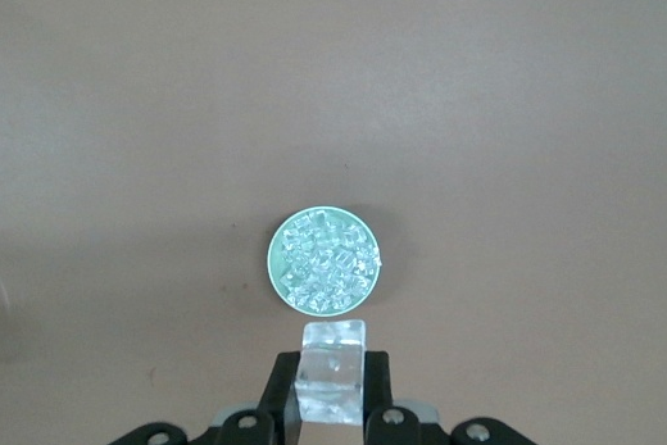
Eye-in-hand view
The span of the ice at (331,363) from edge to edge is 19 millimetres.
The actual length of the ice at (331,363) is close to 33 millimetres.
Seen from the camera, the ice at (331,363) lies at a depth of 147 millimetres.
